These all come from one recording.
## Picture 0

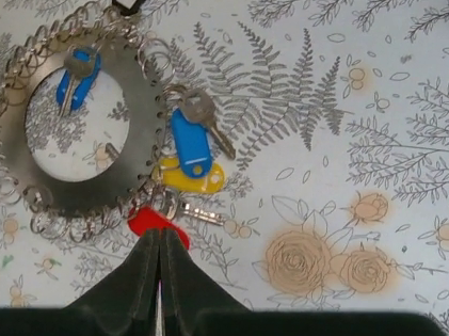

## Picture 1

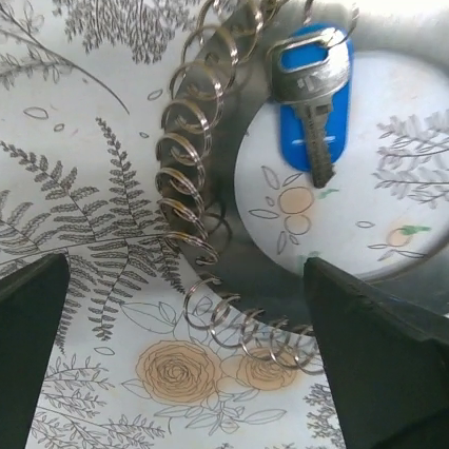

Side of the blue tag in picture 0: left.
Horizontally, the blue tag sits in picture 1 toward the right.
